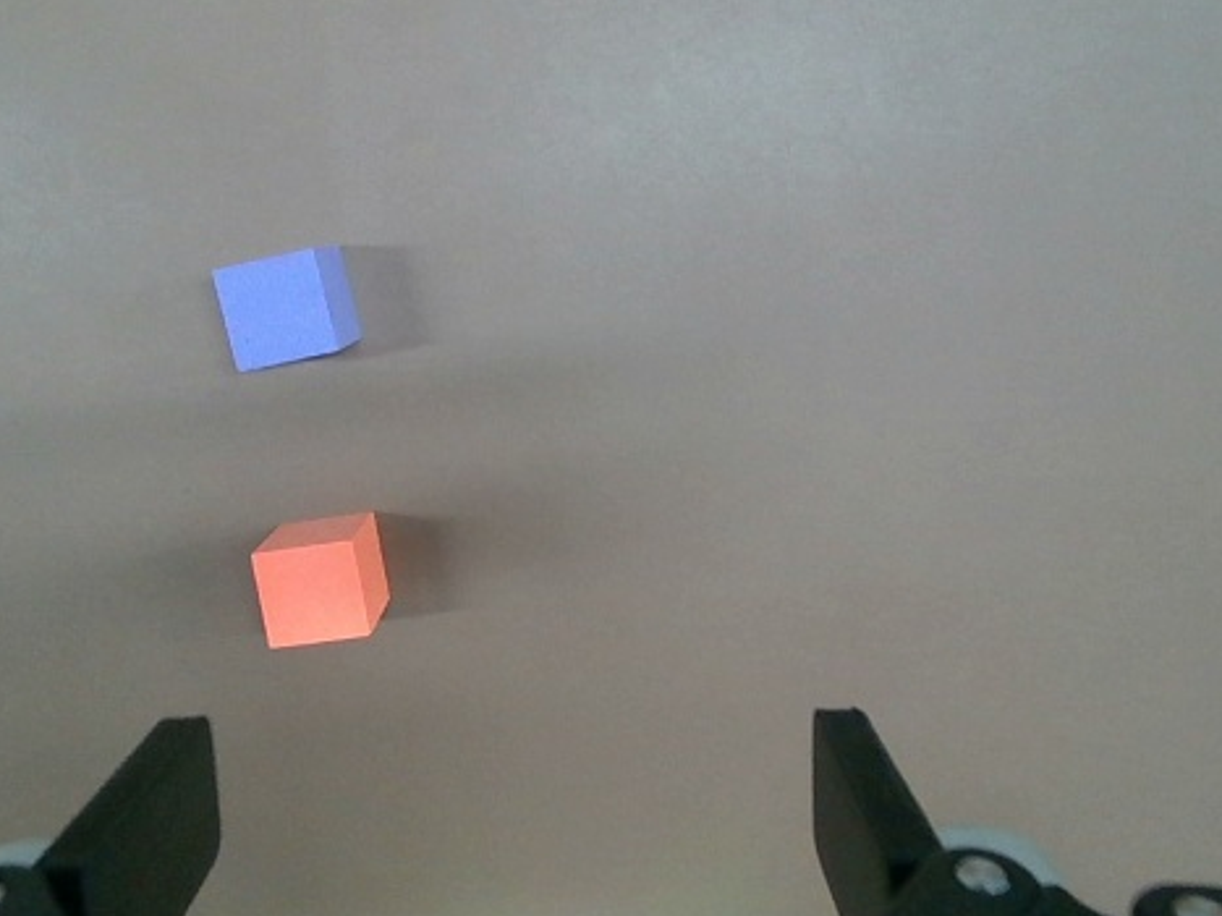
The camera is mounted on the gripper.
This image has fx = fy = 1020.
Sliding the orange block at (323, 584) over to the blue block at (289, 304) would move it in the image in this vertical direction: up.
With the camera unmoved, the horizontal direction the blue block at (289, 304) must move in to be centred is right.
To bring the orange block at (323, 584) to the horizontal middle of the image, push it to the right.
